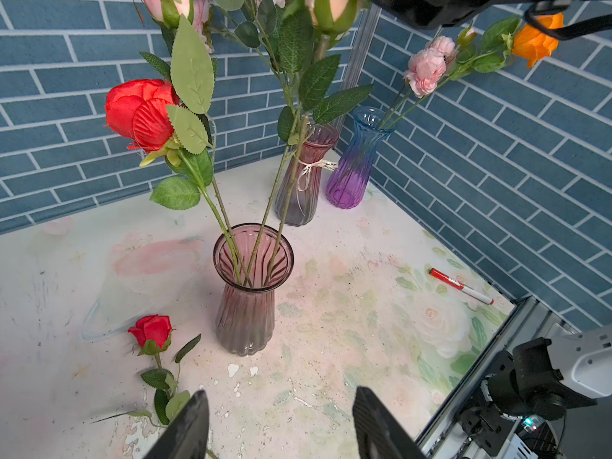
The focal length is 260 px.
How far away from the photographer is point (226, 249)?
316mm

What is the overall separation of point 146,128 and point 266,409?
1.299ft

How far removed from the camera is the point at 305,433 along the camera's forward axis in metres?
0.379

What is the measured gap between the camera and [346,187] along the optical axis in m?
0.710

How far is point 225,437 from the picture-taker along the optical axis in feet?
1.145

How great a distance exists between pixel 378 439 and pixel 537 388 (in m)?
0.474

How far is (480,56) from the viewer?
1.745 ft

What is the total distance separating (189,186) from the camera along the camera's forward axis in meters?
0.273

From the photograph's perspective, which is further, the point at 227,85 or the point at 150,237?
the point at 227,85

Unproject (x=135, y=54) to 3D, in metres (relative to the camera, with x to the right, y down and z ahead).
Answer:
(-0.314, -0.298, 0.467)

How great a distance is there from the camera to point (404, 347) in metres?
0.516

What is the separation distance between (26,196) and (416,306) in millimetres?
846

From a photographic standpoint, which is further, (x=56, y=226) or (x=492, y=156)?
(x=492, y=156)

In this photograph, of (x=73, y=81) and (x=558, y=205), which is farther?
(x=558, y=205)

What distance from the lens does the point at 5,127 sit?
39.7 centimetres

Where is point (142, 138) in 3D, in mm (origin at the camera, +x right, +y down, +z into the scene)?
(-153, -79, 232)

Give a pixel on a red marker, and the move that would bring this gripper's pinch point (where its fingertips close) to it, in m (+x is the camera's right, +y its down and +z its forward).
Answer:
(459, 285), offset (0.375, 0.071, 0.561)

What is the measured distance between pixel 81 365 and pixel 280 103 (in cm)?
72.4
